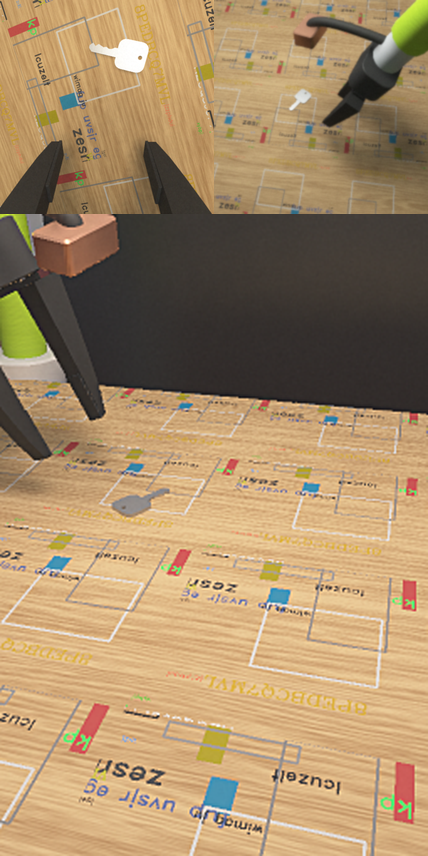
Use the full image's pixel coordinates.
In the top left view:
The lateral move that lines the hand up with the key is 1.9 cm right.
Ignoring sideways offset, the key is ahead of the fingertips along the gripper's axis by 5.8 cm.
The gripper-frame vertical offset from the gripper line to the key comes out to 5.8 cm up.
